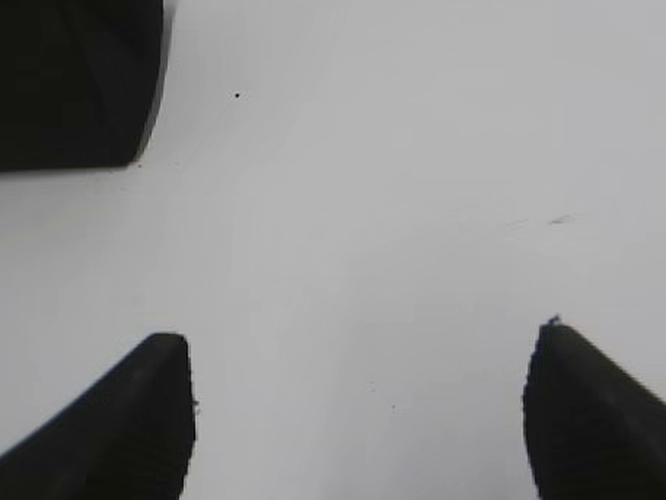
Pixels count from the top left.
How far back from the lens is the spot at pixel column 477, row 92? Tell me briefly.
Answer:
I'd say 18.0 inches.
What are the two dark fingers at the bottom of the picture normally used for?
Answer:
They are normally used to grip and hold objects.
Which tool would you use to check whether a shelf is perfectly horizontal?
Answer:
A spirit level
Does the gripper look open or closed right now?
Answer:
Open
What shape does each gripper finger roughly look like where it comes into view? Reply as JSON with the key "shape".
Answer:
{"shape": "tapered wedge"}
Pick the nearer of the spot at pixel column 554, row 16 and the spot at column 38, row 47. Reply in plain English.
Answer:
The spot at column 38, row 47, by the look of it.
